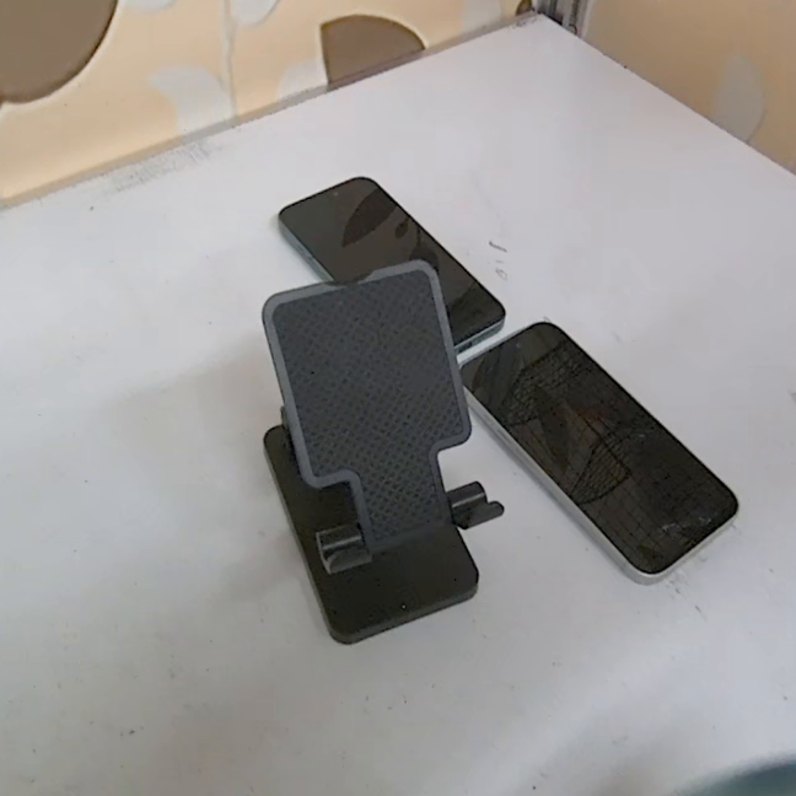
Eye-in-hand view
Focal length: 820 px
**If the robot shifts sideways to the camera's right, does it go toward or away from the phone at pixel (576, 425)?**
toward

**Would the right arm have the shorter reach to the phone, if arms stood at the photo's left and right edges?**
yes

